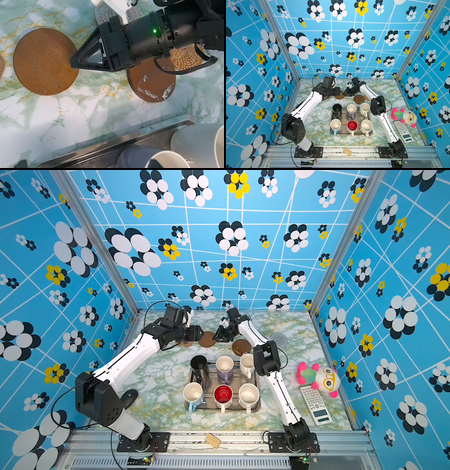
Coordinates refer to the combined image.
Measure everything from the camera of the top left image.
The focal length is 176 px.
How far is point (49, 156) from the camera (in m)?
0.276
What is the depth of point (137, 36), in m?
0.238
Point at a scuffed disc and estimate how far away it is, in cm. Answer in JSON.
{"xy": [151, 82], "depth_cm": 35.0}
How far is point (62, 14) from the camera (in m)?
0.337
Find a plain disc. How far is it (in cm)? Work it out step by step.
Pixel: (45, 62)
Endpoints: (42, 28), (48, 95)
Size in pixels = sqrt((48 - 42)^2 + (95 - 28)^2) = 67 px
Real size ≈ 11.0 cm
Distance = focal length * real size / size in pixels = 176 * 11.0 / 67 = 28.9 cm
